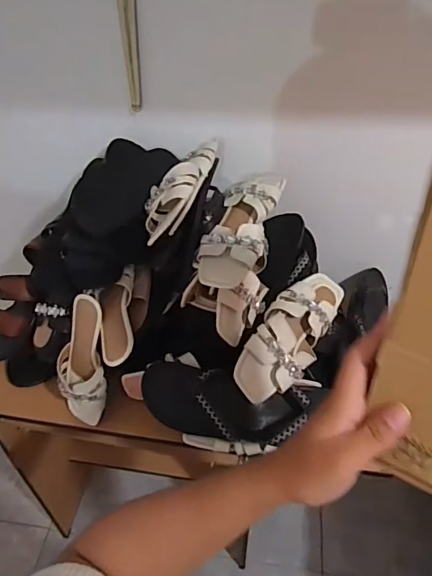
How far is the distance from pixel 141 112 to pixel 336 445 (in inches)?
28.68

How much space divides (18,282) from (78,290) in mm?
185

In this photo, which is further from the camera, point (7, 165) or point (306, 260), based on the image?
point (7, 165)

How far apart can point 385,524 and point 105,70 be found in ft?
4.80

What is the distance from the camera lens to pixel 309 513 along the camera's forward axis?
1.36 metres

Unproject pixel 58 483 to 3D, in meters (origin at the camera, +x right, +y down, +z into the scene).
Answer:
(-0.396, 0.492, 1.158)

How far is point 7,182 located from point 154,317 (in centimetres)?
112.4

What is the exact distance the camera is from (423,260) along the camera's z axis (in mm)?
269

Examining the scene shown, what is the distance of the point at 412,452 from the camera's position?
29.8cm

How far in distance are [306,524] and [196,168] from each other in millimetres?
1101

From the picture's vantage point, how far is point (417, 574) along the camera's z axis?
3.904ft

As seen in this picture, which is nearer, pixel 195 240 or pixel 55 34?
pixel 195 240

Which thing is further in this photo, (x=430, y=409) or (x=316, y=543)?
(x=316, y=543)

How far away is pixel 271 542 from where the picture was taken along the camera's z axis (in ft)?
4.30

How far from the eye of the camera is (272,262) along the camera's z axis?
33.67 inches

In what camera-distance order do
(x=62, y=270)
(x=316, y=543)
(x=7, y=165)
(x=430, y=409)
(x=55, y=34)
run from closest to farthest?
(x=430, y=409) < (x=62, y=270) < (x=55, y=34) < (x=316, y=543) < (x=7, y=165)

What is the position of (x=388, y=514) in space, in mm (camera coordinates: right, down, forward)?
(481, 631, 1285)

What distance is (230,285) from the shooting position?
71.8cm

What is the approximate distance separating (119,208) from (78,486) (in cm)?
81.4

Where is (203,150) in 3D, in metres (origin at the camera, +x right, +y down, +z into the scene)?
(-0.021, -0.238, 0.797)

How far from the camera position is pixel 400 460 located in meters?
0.30

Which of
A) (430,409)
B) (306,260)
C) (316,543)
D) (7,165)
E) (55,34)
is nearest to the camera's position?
(430,409)

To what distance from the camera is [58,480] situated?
45.51 inches
